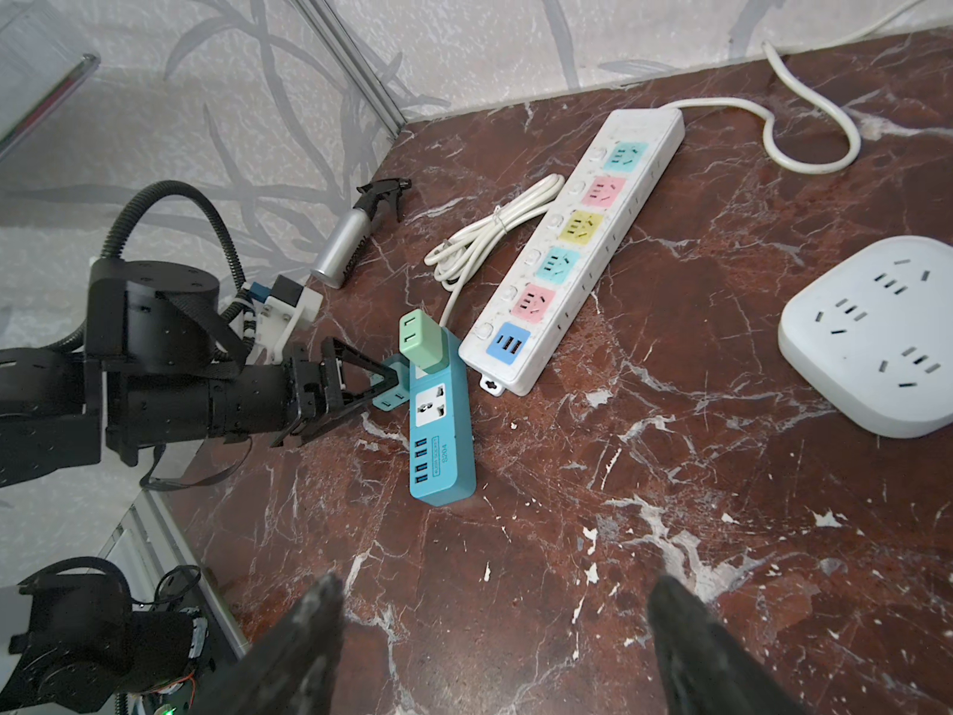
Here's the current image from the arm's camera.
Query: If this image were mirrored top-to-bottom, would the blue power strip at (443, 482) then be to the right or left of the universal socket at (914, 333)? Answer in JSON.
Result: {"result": "left"}
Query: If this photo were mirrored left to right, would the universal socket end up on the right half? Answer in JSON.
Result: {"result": "no"}
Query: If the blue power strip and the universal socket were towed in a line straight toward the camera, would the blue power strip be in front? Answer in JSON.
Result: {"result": "no"}
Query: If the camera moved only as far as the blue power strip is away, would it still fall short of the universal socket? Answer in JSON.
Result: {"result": "no"}
